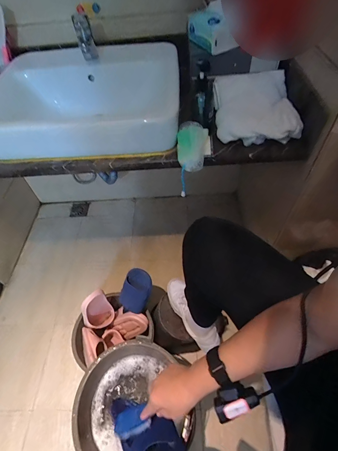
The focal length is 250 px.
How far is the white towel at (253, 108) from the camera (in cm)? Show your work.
Opposite edges: (215, 122), (302, 122)
Real size ≈ 23.8 cm
Size in pixels = 302 − 215 = 87 px
Depth = focal length × real size / size in pixels = 250 × 23.8 / 87 = 68.4 cm
